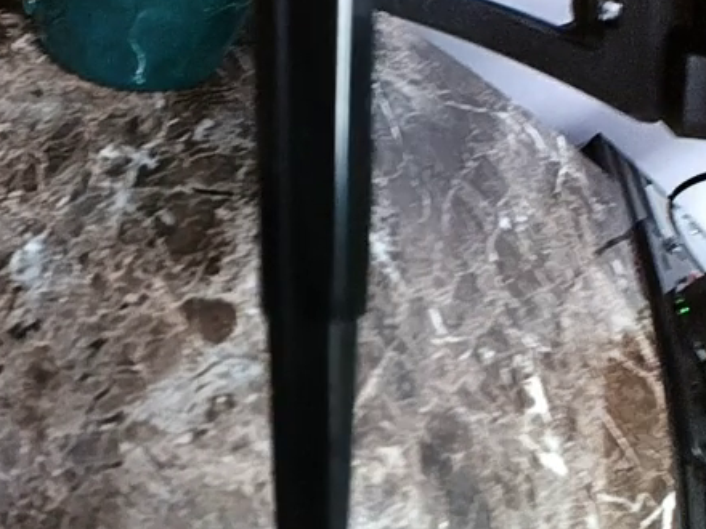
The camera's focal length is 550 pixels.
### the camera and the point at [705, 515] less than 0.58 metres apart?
yes

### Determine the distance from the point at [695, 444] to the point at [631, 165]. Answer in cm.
30 centimetres

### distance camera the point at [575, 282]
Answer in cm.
28 centimetres

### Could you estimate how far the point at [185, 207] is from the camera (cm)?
17 centimetres

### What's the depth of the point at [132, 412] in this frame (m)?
0.13 metres

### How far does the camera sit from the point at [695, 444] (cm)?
25 centimetres

